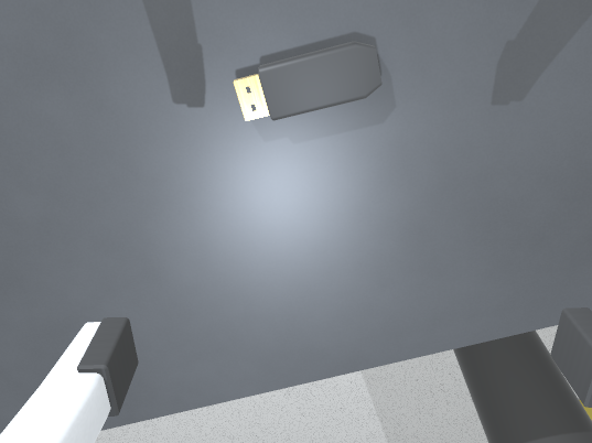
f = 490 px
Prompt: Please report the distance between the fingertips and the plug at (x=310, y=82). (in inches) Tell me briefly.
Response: I estimate 3.4 inches.

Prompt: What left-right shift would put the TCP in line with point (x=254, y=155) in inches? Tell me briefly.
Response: Something like 1.0 inches left.

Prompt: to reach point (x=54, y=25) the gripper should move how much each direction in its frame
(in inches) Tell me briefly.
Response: It needs 3.5 inches left, 2.3 inches up and 3.3 inches forward.

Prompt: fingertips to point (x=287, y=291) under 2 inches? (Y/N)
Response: N.

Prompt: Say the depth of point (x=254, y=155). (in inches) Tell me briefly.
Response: Roughly 7.1 inches from the viewpoint.

